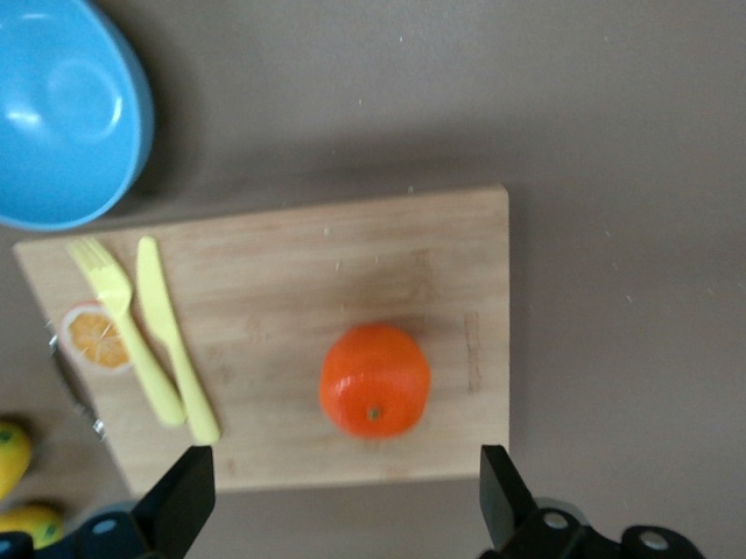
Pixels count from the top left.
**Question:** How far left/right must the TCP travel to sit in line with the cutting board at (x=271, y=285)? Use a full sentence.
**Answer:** Seen from the wrist camera, the cutting board is offset from the fingertips by 62 millimetres left.

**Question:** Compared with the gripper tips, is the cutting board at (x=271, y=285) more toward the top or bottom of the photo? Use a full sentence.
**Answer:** The cutting board at (x=271, y=285) is closer to the top edge than the gripper tips.

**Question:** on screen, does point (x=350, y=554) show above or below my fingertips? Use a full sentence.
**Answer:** In the picture, point (x=350, y=554) is below the fingertips.

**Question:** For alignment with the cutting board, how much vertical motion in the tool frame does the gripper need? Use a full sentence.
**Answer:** Measured in the wrist cam image, the cutting board's vertical distance from the end effector's aim line is 49 millimetres up.

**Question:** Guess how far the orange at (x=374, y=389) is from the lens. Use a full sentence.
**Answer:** Judging by eye, the orange at (x=374, y=389) is 271 millimetres from the camera.

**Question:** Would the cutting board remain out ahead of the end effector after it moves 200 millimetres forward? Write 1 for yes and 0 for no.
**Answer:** 0

